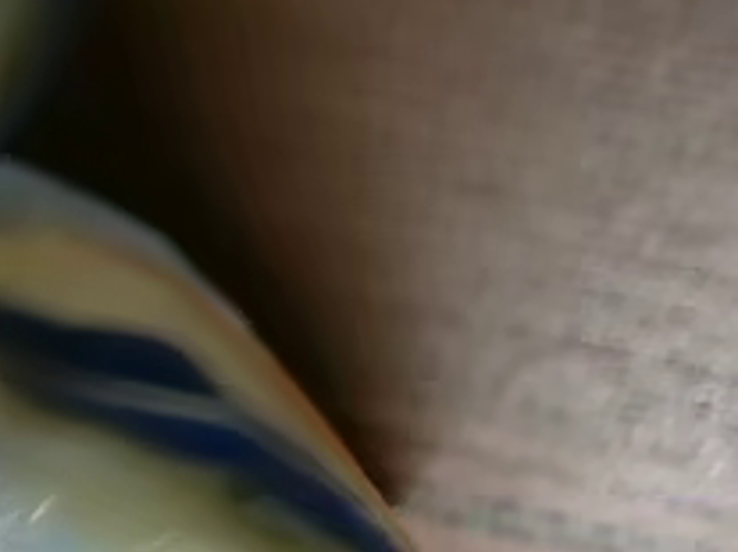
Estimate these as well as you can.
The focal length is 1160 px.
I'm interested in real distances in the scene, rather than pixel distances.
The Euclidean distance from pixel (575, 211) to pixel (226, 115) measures 4 cm.
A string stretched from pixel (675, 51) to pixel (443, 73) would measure 2 cm.
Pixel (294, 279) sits 13 cm from the camera.
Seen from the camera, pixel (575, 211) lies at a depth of 13 cm.
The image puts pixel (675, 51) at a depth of 12 cm.
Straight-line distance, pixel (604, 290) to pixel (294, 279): 3 cm.
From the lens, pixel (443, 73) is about 12 cm away.
